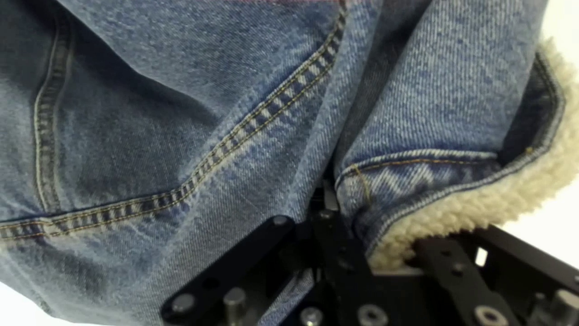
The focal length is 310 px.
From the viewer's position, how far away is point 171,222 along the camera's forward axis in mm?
172

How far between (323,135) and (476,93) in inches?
2.30

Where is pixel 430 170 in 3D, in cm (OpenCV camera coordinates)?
(5.4, 0.3, 11.6)

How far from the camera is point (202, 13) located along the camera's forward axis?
14.6 centimetres

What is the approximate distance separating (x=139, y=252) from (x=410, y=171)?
0.499 ft

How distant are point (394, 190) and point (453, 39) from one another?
58 millimetres

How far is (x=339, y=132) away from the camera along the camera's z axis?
0.431 feet

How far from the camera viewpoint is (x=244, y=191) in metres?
0.15

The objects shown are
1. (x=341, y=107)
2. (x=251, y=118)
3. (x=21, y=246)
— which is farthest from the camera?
(x=21, y=246)

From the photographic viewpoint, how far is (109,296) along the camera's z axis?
0.598 ft

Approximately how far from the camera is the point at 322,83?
137 millimetres

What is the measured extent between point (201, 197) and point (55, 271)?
0.10 metres

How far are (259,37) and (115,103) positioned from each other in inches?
4.08

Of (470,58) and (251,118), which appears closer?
(470,58)

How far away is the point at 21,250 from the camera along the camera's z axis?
6.91 inches

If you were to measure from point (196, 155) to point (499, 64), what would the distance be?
14.5 cm

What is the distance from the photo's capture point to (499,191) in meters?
0.11

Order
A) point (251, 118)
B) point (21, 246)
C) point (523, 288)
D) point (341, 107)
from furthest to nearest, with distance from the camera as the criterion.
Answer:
point (21, 246) → point (251, 118) → point (341, 107) → point (523, 288)

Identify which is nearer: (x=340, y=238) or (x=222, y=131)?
(x=340, y=238)

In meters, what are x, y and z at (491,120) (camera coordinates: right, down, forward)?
(0.078, -0.016, 0.118)

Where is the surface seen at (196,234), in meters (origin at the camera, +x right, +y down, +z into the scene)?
(-0.045, 0.037, 0.160)

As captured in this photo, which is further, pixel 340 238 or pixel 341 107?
pixel 341 107

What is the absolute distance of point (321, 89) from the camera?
0.453 feet
